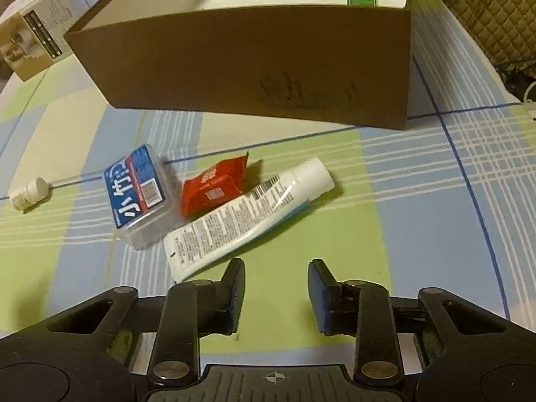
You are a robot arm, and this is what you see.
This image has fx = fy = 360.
Q1. If the white tube and the small white bottle at 31,193 traded places in a tray, with the white tube moving to where the small white bottle at 31,193 is, which way in the image would the white tube move, right or left?
A1. Left.

Q2. In the camera view, does sliding the small white bottle at 31,193 toward the white tube mean moving it right or left?
A2. Right.

Q3. If you rescaled a life-size picture of the brown box at 256,58 to the real size of the white tube, would it get smaller?
A3. Yes.

